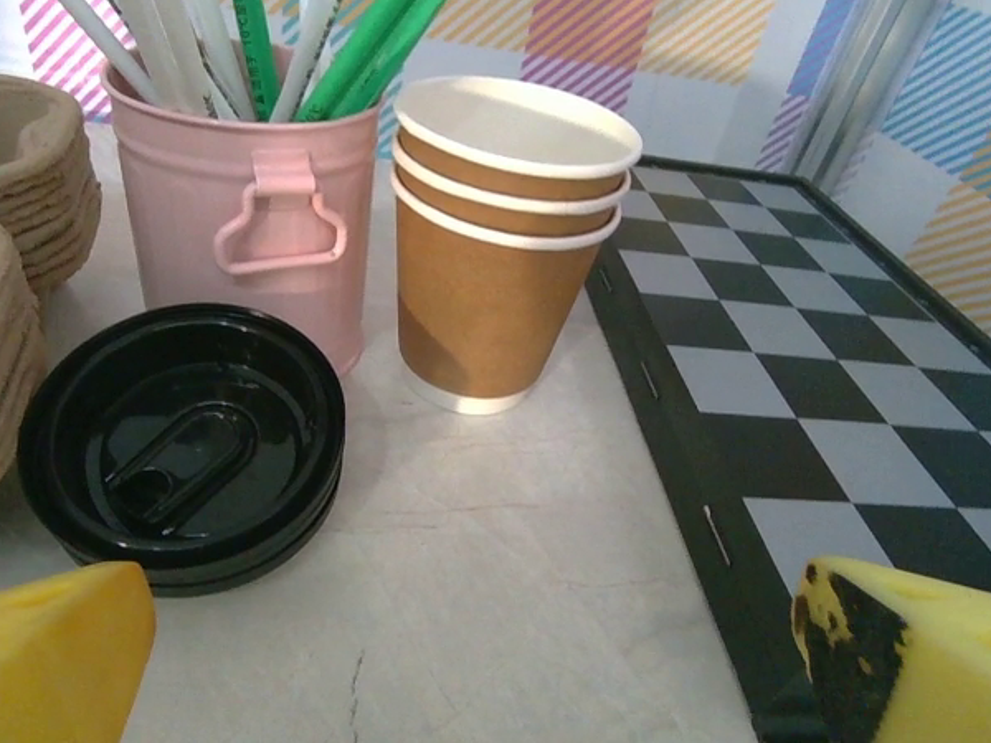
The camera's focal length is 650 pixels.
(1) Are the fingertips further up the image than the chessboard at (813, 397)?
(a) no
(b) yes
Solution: (a) no
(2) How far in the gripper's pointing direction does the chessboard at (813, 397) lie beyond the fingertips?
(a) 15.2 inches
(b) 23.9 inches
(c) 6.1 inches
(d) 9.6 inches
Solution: (c) 6.1 inches
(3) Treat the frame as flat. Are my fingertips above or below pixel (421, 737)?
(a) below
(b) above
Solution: (b) above
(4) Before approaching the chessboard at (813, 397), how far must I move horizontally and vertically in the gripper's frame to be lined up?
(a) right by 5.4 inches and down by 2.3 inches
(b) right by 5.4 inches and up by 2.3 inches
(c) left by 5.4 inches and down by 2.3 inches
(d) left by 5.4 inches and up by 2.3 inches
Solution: (a) right by 5.4 inches and down by 2.3 inches
